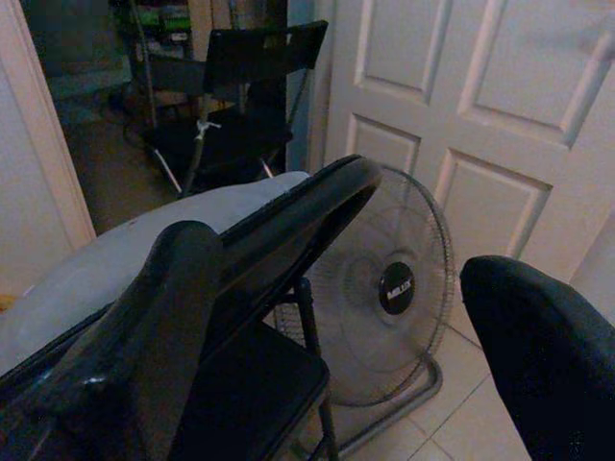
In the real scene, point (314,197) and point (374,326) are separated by 48.2 cm, point to point.
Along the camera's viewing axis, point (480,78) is 77.1 cm out.
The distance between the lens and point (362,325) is 64.3 cm.
